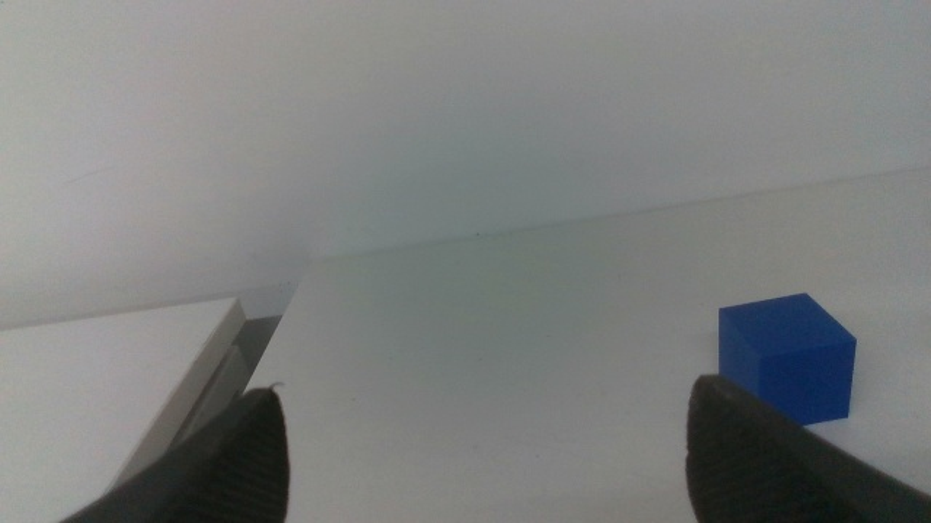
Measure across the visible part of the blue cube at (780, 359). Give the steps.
True size ≈ 7.0 cm
Edge pixels: (719, 359), (854, 359)
Apparent size = 854 - 719 = 135 px
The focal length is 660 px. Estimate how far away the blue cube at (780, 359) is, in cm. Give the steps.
Depth = focal length × true size / apparent size = 660 × 7.0 / 135 = 34.2 cm
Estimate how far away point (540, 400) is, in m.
0.41
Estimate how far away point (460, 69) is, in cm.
57.4
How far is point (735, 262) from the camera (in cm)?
51.7
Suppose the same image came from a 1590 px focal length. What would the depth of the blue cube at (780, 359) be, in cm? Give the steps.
Depth = focal length × true size / apparent size = 1590 × 7.0 / 135 = 82.4 cm
